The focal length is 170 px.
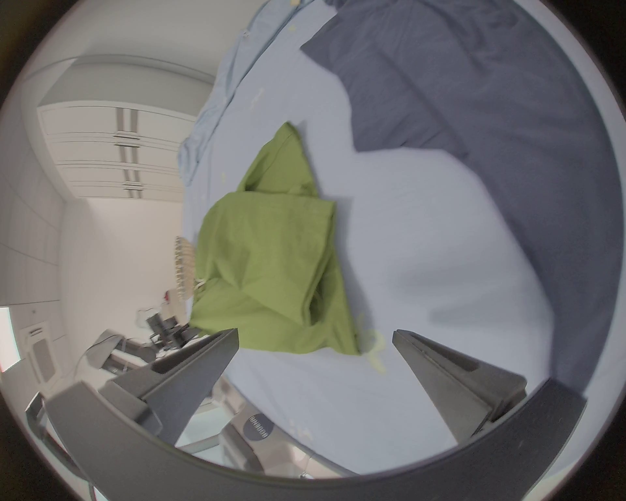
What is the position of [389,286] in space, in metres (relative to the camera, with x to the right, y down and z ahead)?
(0.056, 0.026, 0.115)

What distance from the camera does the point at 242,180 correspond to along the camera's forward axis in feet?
0.805

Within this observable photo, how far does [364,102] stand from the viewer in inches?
4.64

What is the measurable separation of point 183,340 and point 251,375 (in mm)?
260

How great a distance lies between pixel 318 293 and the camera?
0.149 metres

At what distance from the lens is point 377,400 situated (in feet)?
0.374

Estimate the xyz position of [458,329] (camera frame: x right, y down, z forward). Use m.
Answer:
(0.092, 0.050, 0.081)

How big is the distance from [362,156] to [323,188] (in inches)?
1.85

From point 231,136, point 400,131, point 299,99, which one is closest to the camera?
point 400,131

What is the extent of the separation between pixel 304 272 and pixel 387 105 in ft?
0.511

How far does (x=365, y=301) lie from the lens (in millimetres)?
128

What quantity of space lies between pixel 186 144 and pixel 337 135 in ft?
4.018

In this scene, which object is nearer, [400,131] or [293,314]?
[400,131]

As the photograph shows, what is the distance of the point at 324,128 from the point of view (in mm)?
156

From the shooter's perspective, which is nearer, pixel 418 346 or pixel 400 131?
pixel 418 346

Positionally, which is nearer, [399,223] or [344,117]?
[399,223]

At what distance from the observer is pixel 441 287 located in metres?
0.090

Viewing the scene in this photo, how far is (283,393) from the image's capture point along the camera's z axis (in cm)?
21.5

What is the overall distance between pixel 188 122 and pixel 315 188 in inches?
57.73

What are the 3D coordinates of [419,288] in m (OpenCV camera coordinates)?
(0.072, 0.025, 0.100)

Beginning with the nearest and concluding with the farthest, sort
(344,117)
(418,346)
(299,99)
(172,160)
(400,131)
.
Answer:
1. (418,346)
2. (400,131)
3. (344,117)
4. (299,99)
5. (172,160)

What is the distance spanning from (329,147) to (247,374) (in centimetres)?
43.2

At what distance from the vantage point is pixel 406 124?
94mm
